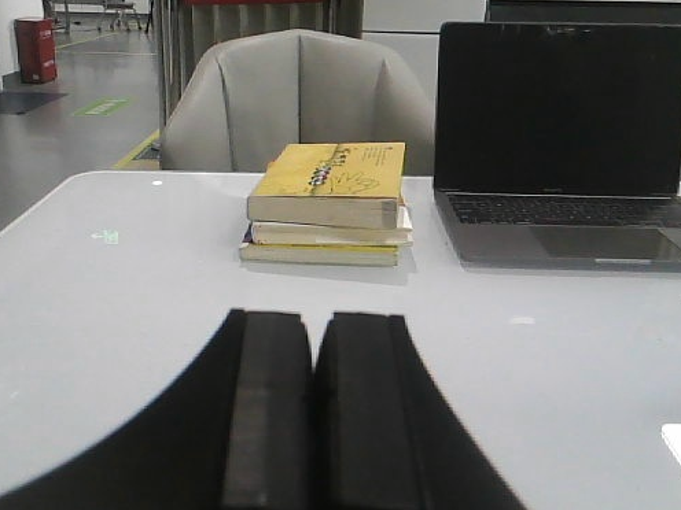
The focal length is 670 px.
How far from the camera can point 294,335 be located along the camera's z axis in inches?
4.36

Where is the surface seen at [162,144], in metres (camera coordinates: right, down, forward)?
(-0.286, -0.178, 1.065)

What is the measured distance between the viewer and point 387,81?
1153mm

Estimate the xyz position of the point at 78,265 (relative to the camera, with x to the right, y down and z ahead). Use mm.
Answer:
(-251, 10, 642)

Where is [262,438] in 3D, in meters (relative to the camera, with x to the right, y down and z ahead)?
(-0.010, 0.022, 0.084)

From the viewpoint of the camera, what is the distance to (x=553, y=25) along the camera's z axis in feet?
2.61

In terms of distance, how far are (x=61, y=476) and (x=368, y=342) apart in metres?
0.05

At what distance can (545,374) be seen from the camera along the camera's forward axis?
0.49m

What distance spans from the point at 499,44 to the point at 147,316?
52.0 centimetres

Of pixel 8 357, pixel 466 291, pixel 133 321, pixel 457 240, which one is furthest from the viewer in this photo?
pixel 457 240

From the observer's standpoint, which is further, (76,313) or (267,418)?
(76,313)

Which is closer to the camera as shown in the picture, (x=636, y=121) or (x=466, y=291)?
(x=466, y=291)

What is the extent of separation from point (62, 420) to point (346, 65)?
0.88 meters

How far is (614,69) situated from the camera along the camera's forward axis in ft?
2.65

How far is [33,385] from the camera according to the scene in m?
0.46

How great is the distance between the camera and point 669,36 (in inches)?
31.50

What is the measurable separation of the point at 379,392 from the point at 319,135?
113.6 centimetres

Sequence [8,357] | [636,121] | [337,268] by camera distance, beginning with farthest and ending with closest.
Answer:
[636,121] > [337,268] > [8,357]

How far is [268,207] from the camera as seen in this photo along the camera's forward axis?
0.64 m

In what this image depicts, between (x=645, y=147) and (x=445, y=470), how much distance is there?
850 millimetres

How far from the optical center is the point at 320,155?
77.2 cm

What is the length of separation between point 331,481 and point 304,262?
579 millimetres
